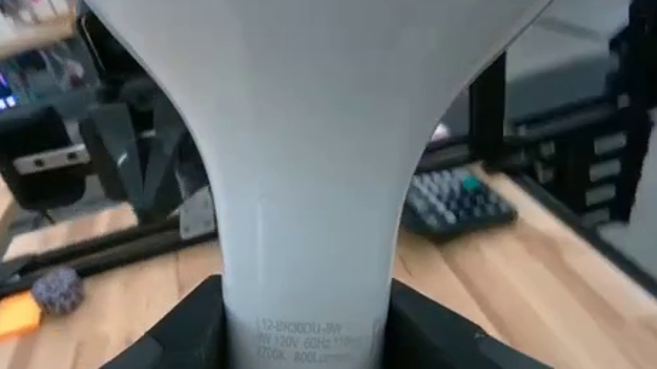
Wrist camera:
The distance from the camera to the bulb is 2.5 in.
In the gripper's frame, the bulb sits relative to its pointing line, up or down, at 2.2 in up.
